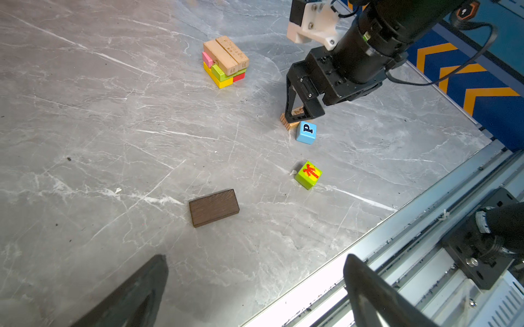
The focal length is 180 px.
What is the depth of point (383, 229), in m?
0.28
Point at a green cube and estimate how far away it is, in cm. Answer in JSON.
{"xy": [308, 174], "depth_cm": 27.5}
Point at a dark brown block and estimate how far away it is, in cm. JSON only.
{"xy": [213, 207], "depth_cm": 23.8}
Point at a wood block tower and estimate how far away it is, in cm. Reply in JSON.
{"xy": [225, 60], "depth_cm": 32.1}
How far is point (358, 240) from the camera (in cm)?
26.3
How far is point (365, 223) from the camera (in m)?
0.28
